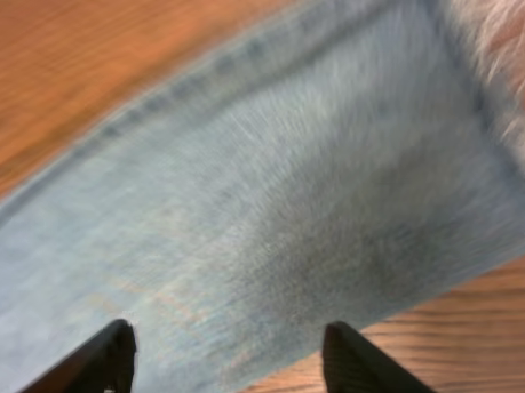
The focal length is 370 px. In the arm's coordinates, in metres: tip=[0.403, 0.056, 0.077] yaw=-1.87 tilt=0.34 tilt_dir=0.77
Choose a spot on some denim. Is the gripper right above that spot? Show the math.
Denim: at (301, 189)
Spot straight below the gripper: (286, 225)
Error right in the picture ≈ 0.006 m
Error up in the picture ≈ 0.019 m
Picture right, in the arm's axes = (cos(yaw), sin(yaw)) = (cos(-1.87), sin(-1.87)) = (-0.295, -0.956)
Picture up, in the arm's axes = (-sin(yaw), cos(yaw)) = (0.956, -0.295)
Move = error right · picture right + error up · picture up = 0.006 · (-0.295, -0.956) + 0.019 · (0.956, -0.295) = (0.016, -0.011) m
Target = tip + move = (0.403, 0.056) + (0.016, -0.011) = (0.419, 0.045) m
Length of the move = √(0.016² + (-0.011)²) = 0.019 m
Lined up (within 0.02 m)? 0.019 < 0.02, so yes
